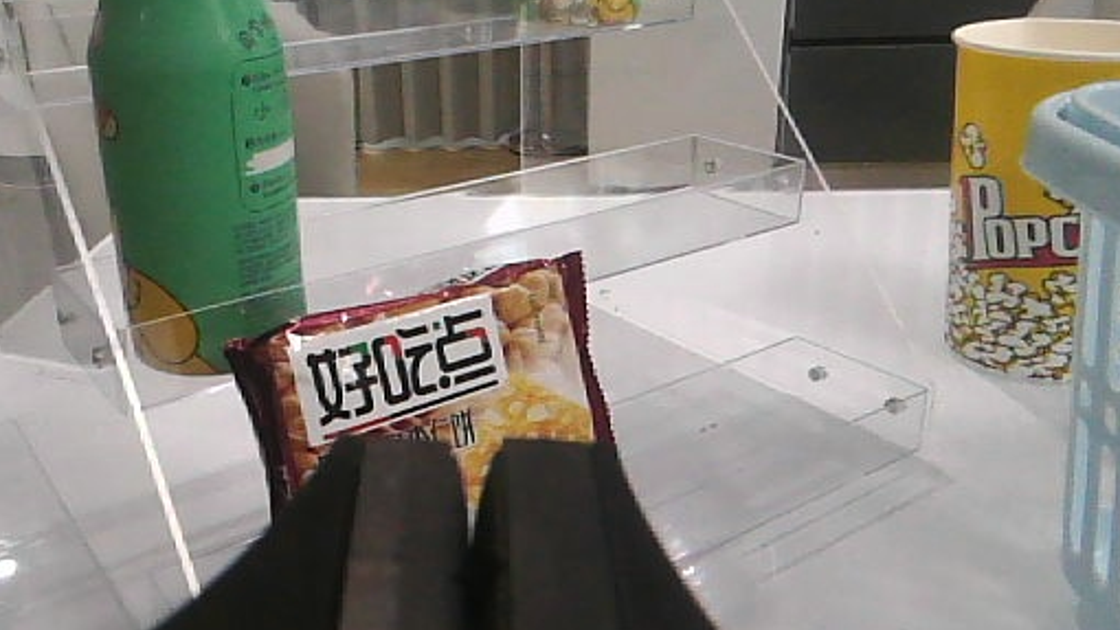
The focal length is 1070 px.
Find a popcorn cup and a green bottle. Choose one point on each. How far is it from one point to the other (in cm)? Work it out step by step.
Popcorn cup: at (1013, 189), depth ≈ 54.9 cm
Green bottle: at (192, 124), depth ≈ 35.2 cm
Difference across the image ≈ 36.5 cm
Depth difference = 54.9 - 35.2 = 19.7 cm
Total distance = √(difference across the image² + depth difference²) = √(36.5² + 19.7²) = 41.5 cm
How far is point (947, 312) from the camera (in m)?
0.619
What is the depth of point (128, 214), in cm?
36.9
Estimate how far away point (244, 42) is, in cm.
35.5
